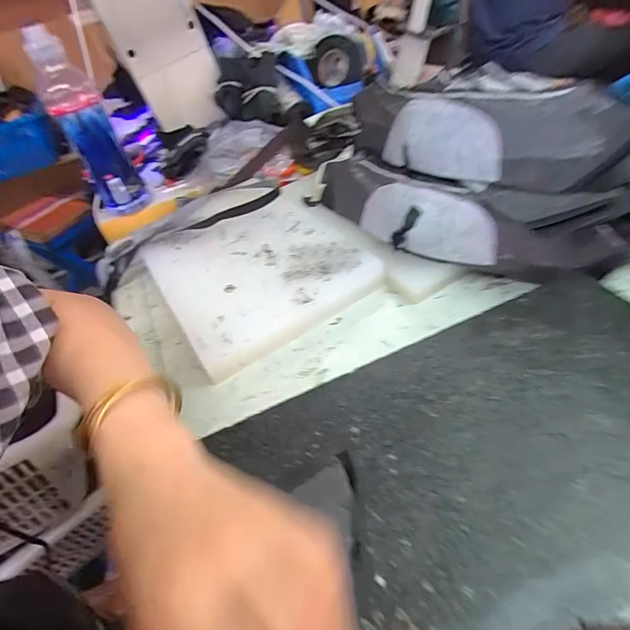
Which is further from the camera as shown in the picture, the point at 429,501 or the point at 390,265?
the point at 390,265

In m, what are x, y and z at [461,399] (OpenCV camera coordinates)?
(0.102, 0.059, 0.280)

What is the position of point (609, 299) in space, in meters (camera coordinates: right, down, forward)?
(0.229, -0.012, 0.311)

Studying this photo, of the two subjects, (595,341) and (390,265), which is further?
(390,265)

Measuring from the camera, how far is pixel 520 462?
0.24m

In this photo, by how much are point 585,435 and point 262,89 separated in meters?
0.58

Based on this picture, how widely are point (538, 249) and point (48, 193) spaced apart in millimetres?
1354

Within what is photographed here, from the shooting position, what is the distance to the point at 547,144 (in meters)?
0.31

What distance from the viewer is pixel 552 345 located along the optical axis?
0.968ft

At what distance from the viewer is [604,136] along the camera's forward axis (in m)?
0.29

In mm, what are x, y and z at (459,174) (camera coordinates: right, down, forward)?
(128, -124, 354)

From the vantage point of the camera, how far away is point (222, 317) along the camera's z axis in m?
0.38

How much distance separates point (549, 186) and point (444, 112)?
0.346ft

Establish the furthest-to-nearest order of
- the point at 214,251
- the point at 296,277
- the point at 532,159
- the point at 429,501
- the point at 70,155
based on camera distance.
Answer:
the point at 70,155
the point at 214,251
the point at 296,277
the point at 532,159
the point at 429,501

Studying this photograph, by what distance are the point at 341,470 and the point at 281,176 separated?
0.45m

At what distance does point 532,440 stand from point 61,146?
142.0 centimetres

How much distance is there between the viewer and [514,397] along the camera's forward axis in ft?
0.89

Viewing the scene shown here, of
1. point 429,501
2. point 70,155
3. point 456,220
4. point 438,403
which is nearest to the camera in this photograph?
point 429,501

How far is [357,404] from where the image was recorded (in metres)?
0.29

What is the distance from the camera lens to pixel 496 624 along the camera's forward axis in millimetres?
191

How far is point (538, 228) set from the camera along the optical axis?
323mm

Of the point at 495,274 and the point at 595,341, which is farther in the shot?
the point at 495,274

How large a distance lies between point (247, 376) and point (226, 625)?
0.764 ft
